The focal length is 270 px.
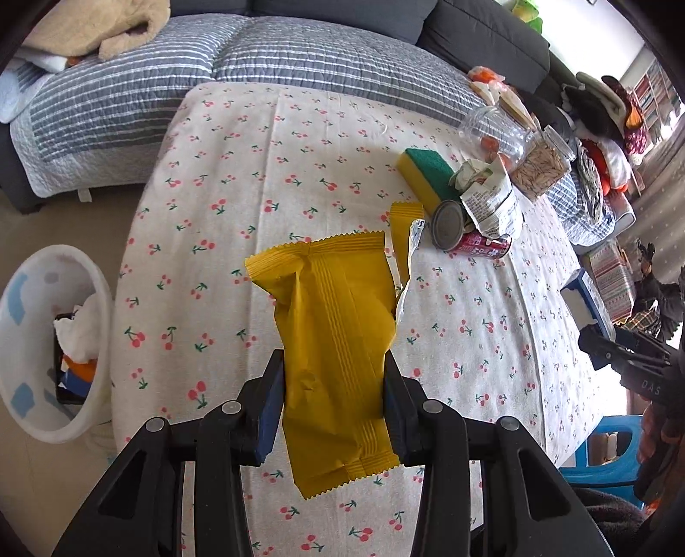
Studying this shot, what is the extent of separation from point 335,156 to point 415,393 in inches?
9.94

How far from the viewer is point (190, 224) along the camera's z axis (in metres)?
0.185

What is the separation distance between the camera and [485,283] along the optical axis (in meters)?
0.256

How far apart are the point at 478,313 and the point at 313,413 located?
0.202m

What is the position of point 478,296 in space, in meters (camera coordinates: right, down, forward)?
(0.138, 0.017, 0.243)

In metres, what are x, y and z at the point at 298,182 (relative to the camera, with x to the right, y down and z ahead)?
(-0.040, -0.089, 0.232)

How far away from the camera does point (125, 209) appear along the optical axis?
0.455 meters

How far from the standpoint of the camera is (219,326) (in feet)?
0.513

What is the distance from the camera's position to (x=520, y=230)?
0.222 m

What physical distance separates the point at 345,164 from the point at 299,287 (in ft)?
0.660

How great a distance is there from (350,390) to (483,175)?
0.741 ft

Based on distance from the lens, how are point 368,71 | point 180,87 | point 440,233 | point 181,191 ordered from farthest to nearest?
point 368,71
point 180,87
point 440,233
point 181,191

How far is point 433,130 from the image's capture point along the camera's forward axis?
0.371 meters

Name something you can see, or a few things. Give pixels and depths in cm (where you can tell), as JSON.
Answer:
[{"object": "striped sofa", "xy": [256, 55]}, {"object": "yellow snack wrapper", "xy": [333, 344], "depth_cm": 10.0}, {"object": "blue stool", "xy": [609, 451]}, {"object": "crumpled white wrapper", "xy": [493, 201], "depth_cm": 20.3}, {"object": "red can", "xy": [480, 244], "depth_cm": 22.7}, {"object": "yellow-green sponge", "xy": [424, 175], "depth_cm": 25.8}]

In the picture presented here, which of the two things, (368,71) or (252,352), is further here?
(368,71)

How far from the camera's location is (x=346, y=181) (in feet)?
0.827

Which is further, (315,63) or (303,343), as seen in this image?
(315,63)

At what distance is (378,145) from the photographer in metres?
0.302
